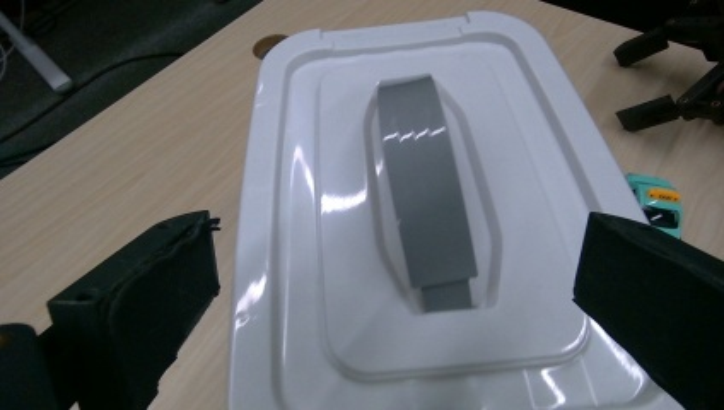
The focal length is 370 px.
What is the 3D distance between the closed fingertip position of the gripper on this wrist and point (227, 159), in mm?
289

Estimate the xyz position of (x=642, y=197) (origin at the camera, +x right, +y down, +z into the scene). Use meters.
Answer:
(0.208, -0.006, 0.273)

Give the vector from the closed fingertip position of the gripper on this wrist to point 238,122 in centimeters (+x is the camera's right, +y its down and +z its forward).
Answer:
(-13.9, -9.4, 27.2)

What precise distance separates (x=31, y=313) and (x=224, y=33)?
36.4 centimetres

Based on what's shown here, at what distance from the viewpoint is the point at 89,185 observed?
0.357 metres

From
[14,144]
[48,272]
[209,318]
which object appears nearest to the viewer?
[209,318]

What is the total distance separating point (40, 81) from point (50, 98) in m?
0.137

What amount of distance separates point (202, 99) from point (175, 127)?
0.145 feet

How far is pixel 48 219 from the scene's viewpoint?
1.113 feet

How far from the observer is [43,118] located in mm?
1383

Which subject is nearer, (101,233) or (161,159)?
(101,233)

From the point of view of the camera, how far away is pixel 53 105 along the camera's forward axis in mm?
1418

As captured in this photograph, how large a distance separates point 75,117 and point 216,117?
1.364 meters

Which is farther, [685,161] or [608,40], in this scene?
[608,40]

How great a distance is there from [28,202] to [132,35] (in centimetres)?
164.0

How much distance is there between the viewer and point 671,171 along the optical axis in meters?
0.318

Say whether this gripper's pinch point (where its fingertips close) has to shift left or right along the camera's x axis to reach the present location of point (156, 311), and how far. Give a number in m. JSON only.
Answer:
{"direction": "left", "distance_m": 0.047}

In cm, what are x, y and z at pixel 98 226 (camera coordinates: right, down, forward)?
(-23.8, 1.9, 33.2)

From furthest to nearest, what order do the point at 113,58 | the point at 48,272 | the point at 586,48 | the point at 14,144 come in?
the point at 113,58 > the point at 14,144 > the point at 586,48 > the point at 48,272

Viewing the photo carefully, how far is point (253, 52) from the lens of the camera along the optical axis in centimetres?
44.6

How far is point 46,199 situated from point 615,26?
0.627m

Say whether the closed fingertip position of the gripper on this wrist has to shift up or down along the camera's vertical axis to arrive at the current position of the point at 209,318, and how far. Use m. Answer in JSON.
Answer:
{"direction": "down", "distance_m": 0.078}

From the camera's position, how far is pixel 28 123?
54.08 inches

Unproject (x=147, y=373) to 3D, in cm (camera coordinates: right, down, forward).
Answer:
(-3.7, 2.9, 6.4)

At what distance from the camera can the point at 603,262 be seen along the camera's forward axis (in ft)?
0.260

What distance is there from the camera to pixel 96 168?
367 mm

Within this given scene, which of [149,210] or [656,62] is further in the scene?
[656,62]
